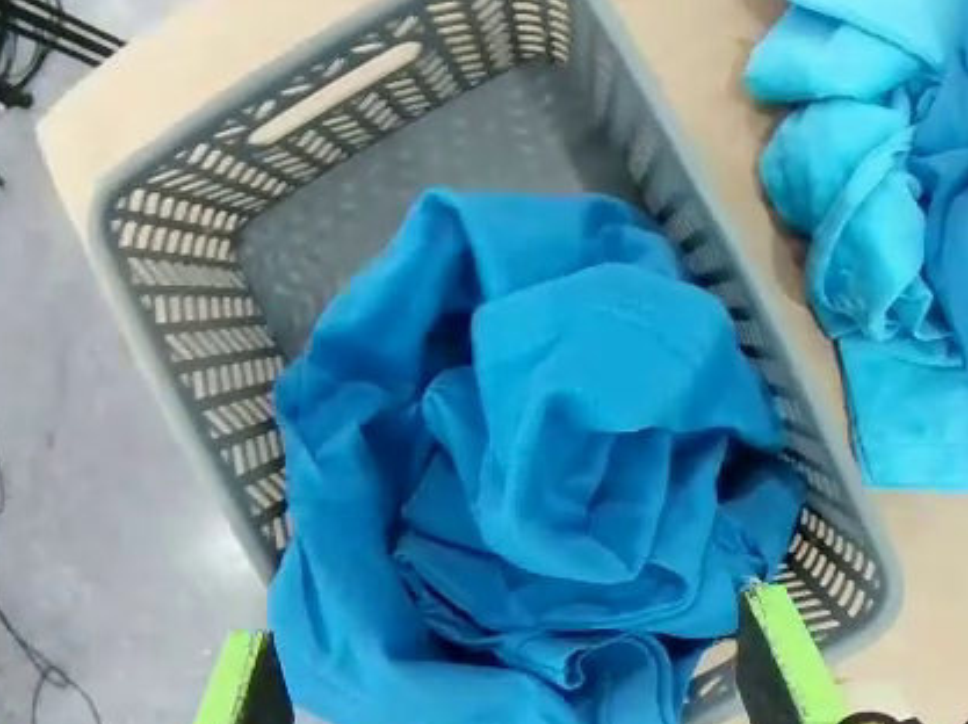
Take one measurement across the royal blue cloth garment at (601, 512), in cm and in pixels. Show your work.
True span ~ 22.0 cm
Edge pixels: (279, 426), (783, 561)
Span in pixels = sqrt((783 - 279)**2 + (561 - 426)**2) = 522 px
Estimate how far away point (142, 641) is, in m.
1.416
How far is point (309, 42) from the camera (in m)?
0.295
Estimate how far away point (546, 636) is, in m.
0.326
